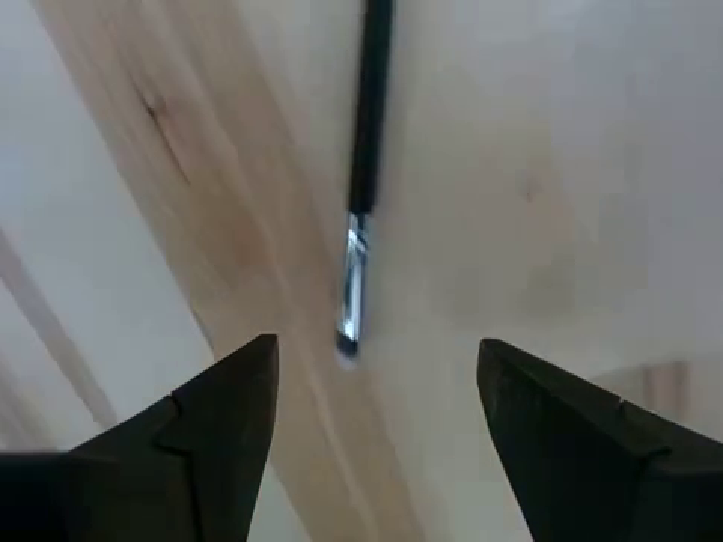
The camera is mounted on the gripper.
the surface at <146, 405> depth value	13.2cm
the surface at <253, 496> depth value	8.8cm
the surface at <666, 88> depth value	9.5cm
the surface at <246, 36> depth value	9.3cm
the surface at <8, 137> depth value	10.2cm
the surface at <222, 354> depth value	12.4cm
